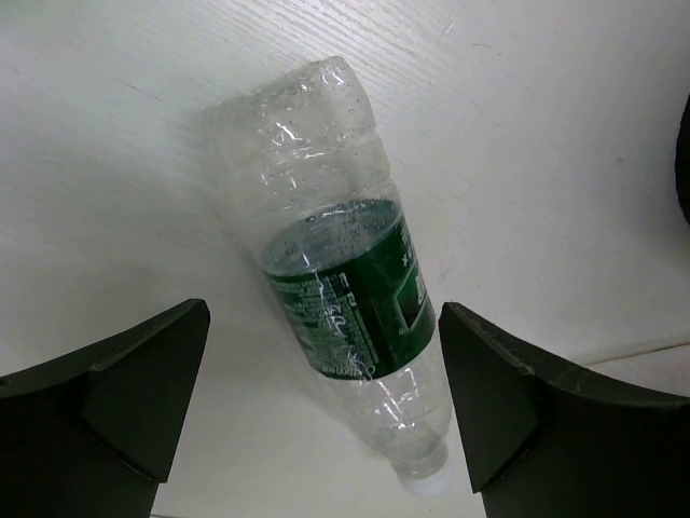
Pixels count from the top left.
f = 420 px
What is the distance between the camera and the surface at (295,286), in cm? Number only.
15.9
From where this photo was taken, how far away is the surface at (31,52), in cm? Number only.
15.5
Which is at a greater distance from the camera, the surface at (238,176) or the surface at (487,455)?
surface at (238,176)
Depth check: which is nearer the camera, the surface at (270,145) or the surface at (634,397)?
surface at (634,397)
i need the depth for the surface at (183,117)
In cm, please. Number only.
17.5
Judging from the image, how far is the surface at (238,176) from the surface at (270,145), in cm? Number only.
2.0
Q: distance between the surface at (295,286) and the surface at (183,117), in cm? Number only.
8.6
